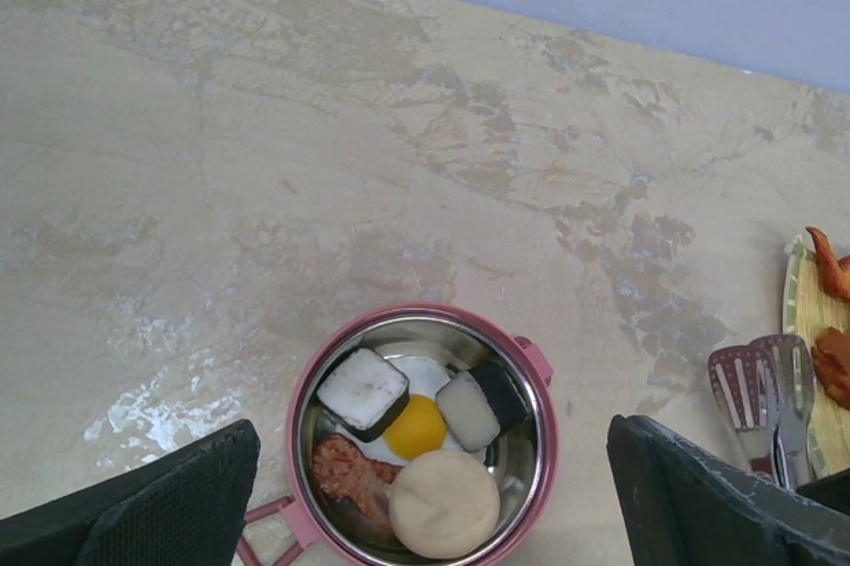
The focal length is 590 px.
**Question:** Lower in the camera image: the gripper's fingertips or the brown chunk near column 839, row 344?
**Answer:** the gripper's fingertips

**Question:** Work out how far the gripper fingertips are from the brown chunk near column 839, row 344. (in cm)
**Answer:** 44.3

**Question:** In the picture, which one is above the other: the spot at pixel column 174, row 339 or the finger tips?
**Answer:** the spot at pixel column 174, row 339

